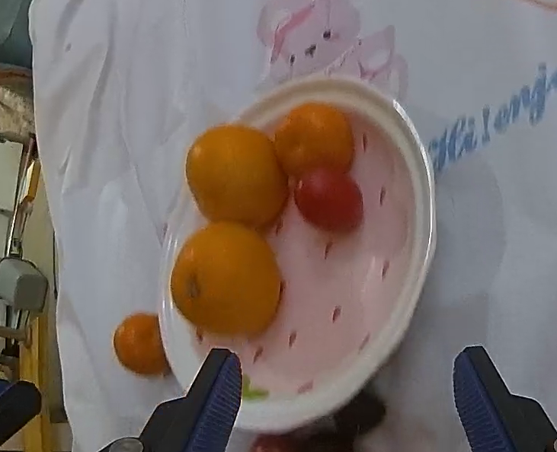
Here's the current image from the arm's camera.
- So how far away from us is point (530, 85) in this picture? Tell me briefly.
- Approximately 7.0in.
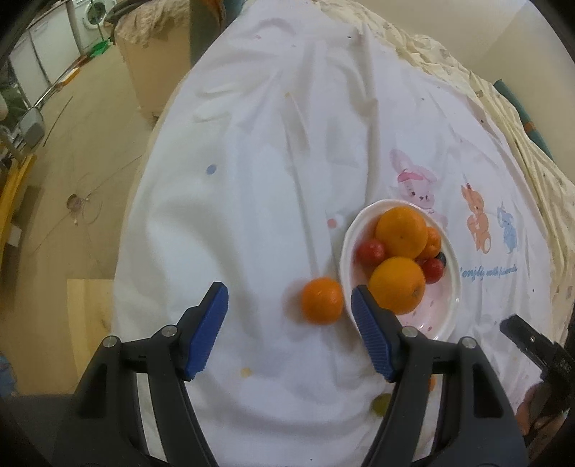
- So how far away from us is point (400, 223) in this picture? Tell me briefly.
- Approximately 8.5in.
